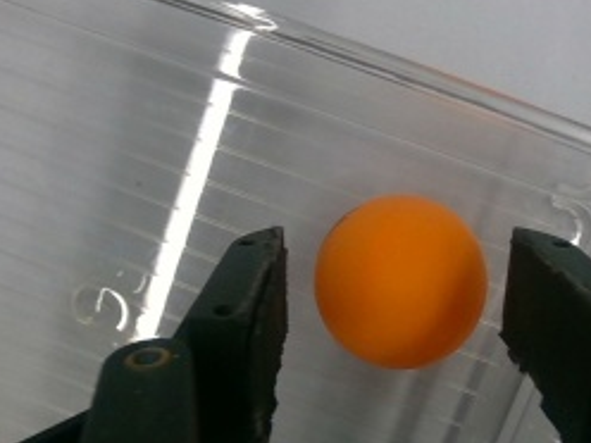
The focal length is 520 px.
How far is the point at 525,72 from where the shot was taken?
0.14 metres

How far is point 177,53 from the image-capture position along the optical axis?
6.08 inches

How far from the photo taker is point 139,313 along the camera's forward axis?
165 millimetres

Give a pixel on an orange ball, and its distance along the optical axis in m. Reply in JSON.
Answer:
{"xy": [399, 279], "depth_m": 0.084}

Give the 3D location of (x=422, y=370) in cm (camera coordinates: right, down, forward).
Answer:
(3.8, 4.4, 14.9)

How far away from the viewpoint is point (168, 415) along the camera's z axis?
5.7 cm

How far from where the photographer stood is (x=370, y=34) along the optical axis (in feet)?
0.47

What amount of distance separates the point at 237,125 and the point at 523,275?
9.3 cm

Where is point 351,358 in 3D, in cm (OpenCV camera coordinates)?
(1.7, 4.1, 15.3)

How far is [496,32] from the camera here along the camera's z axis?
0.14 metres

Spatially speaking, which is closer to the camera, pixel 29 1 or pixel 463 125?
pixel 463 125

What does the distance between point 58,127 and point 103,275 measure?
46mm

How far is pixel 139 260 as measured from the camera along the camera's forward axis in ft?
0.54

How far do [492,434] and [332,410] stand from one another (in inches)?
1.91

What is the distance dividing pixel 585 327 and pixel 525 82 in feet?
0.29

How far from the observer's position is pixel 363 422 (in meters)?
0.15

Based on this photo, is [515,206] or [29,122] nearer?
[515,206]
